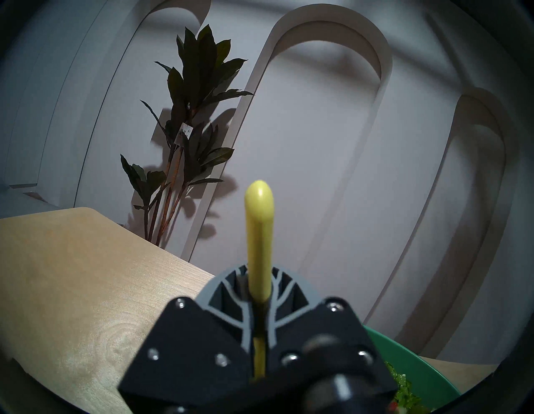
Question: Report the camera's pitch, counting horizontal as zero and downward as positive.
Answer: 7 degrees

